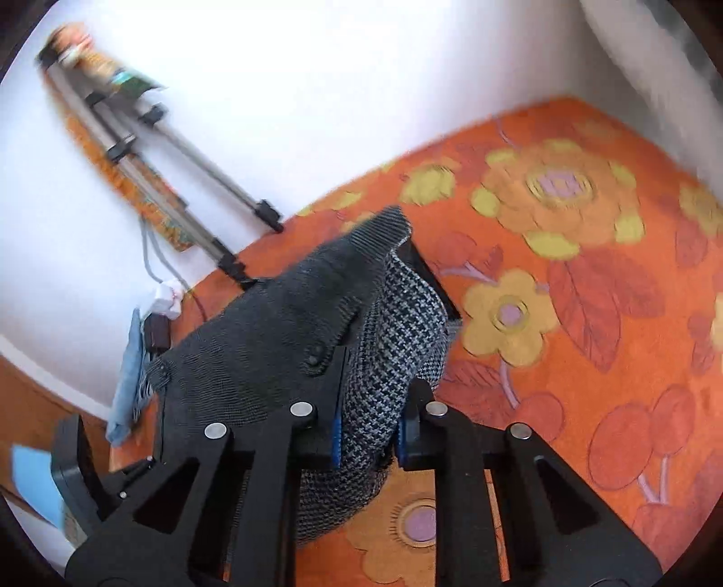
[INFO] the pants at (270, 338) depth value (inches): 7.6
[INFO] the surface at (456, 185) z distance from camera (inches): 10.2
[INFO] direct distance the pants at (270, 338)–the surface at (174, 342) (inches): 13.1
[INFO] measured distance the surface at (395, 409) to the surface at (161, 239) (inches): 18.5
[INFO] closer to viewer the surface at (474, 269) vs the surface at (420, 347): surface at (420, 347)
